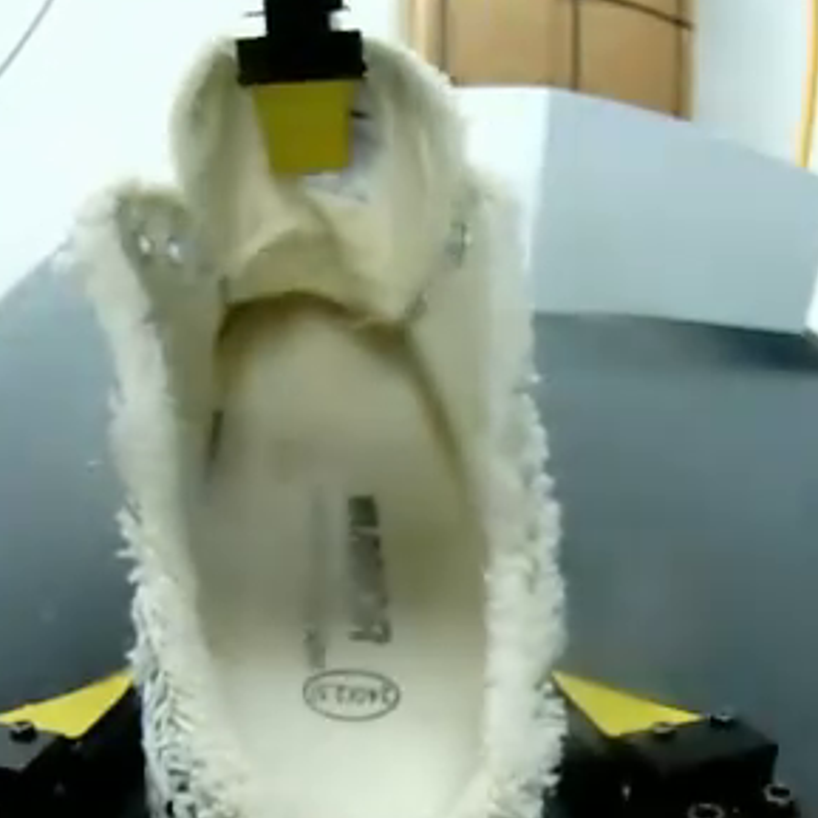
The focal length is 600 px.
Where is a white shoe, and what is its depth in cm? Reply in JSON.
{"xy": [338, 519], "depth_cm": 14.3}
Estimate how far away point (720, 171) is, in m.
0.308
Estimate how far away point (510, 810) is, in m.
0.077
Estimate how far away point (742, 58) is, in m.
1.044
